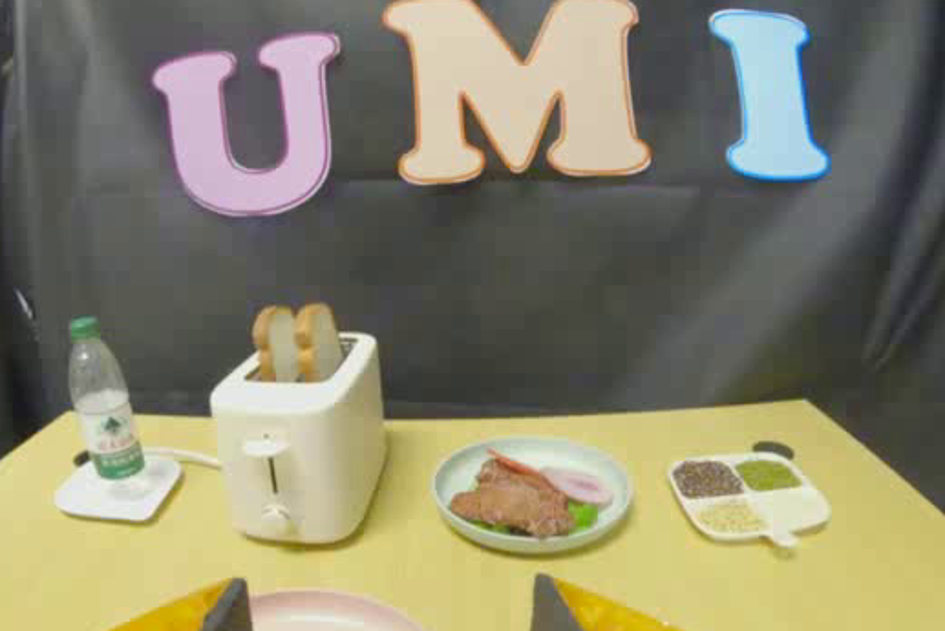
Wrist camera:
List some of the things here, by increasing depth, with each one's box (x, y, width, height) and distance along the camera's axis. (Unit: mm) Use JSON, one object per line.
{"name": "white divided sauce dish", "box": [667, 452, 165, 99], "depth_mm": 493}
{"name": "white toaster", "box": [210, 333, 176, 210], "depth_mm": 496}
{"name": "bowl of food", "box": [433, 437, 199, 119], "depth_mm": 538}
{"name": "green plastic bottle", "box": [68, 316, 76, 163], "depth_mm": 568}
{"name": "bread slice", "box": [252, 304, 48, 78], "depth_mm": 571}
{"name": "bread slice", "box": [294, 302, 50, 80], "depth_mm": 579}
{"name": "white divided sauce dish", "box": [433, 435, 199, 121], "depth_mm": 634}
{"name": "colorful letter", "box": [709, 9, 121, 170], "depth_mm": 711}
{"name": "colorful letter", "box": [152, 33, 188, 183], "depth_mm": 797}

